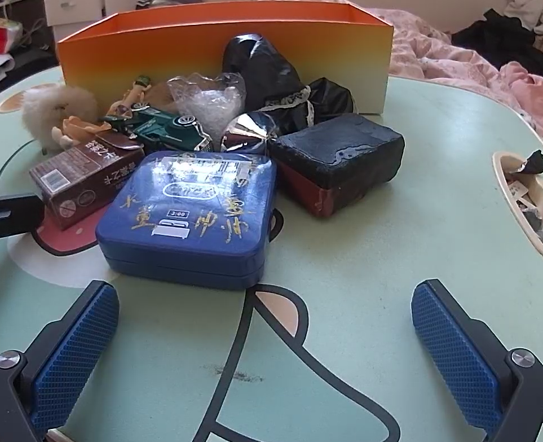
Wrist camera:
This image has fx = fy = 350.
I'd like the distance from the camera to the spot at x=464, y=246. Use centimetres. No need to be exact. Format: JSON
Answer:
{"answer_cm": 14}
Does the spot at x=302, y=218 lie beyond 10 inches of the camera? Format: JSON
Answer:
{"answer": false}
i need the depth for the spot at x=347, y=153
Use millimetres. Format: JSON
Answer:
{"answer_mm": 143}
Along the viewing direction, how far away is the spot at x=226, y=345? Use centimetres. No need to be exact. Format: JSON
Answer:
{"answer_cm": 11}
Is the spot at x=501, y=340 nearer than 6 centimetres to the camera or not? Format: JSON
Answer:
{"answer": false}
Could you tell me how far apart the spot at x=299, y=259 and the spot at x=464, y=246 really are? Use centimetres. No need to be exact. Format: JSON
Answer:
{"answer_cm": 8}
